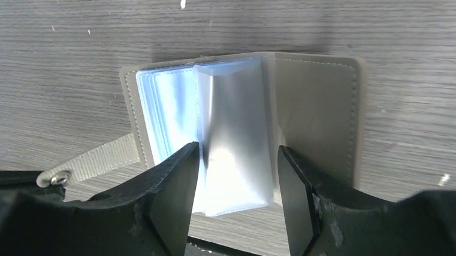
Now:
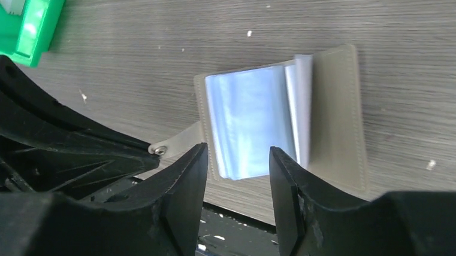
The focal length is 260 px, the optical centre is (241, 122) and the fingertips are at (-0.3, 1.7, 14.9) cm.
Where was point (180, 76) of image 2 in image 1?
[92, 71]
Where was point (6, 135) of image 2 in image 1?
out of view
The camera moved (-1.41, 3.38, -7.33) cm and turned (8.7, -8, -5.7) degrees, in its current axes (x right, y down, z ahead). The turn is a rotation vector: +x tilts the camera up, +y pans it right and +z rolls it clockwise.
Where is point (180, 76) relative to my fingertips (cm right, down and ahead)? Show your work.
Same point in image 1: (92, 71)
Lens distortion: small
Without the rotation = (92, 71) rotated by (-8.7, 8, 5.7) degrees = (143, 102)
Shift in x = 143 − 180 = -37 px
Pixels from centre = 143 − 241 = -98 px
Depth = (focal length × move right − pixels from centre × move ahead) / shift = (260 × (-1.41) − (-98) × (-7.33)) / (-37) = (-366.6 − 718.34) / (-37) = -1084.94 / (-37) = 29.3 cm
Right of the camera = (x − centre x) × depth / focal length = (180 − 241) × 29.3 / 260 = -6.9 cm
Down from the camera = (y − centre y) × depth / focal length = (76 − 122) × 29.3 / 260 = -5.2 cm
Offset = (right, down, depth) − fingertips = (-6.9, -5.2, 29.3) − (-0.3, 1.7, 14.9) = (-6.6, -6.9, 14.4) cm
Between the fingers? no
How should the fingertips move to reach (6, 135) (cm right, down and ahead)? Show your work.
Same point in image 1: out of view, so can't triangulate
Depth by eye ≈ 13.3 cm
Right of the camera ≈ -12.2 cm
Down from the camera ≈ 0.7 cm
Offset = (right, down, depth) − fingertips = (-12.2, 0.7, 13.3) − (-0.3, 1.7, 14.9) = (-11.9, -1.0, -1.6) cm
Between the fingers? no
